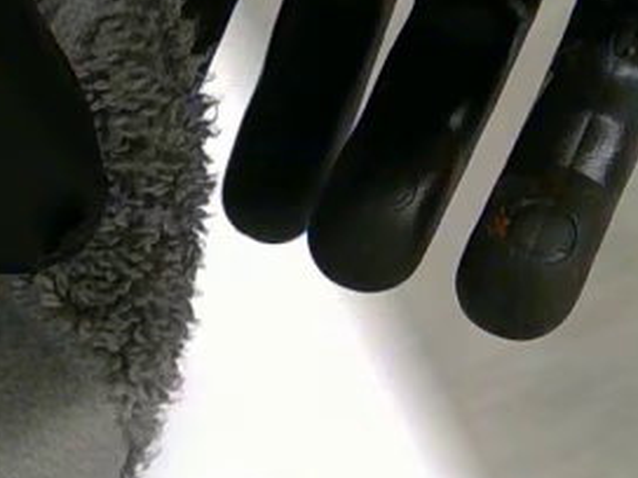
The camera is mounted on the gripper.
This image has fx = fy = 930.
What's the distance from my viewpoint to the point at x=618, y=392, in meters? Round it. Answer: around 0.61 meters
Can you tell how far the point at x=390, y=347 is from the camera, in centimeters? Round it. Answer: around 54 centimeters
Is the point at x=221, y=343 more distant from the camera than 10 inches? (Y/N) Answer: Y
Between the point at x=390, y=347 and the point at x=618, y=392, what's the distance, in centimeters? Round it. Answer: around 17 centimeters
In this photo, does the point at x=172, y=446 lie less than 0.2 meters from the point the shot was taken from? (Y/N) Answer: N
